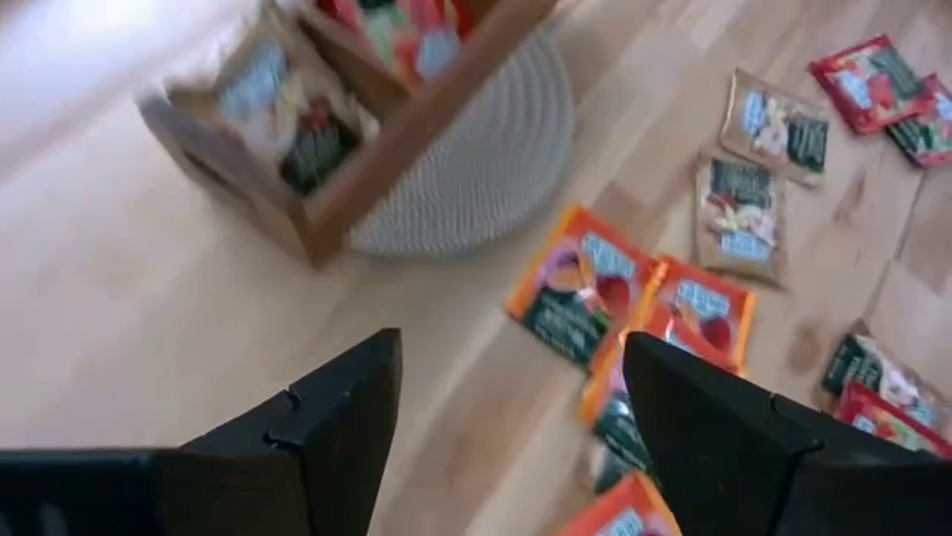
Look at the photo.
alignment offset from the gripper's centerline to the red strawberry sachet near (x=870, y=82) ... Right 10.9 inches, up 2.6 inches.
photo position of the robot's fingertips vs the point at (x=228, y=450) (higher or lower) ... Higher.
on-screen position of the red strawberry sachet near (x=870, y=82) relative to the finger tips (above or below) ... Above.
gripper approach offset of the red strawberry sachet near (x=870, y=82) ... 11.0 inches.
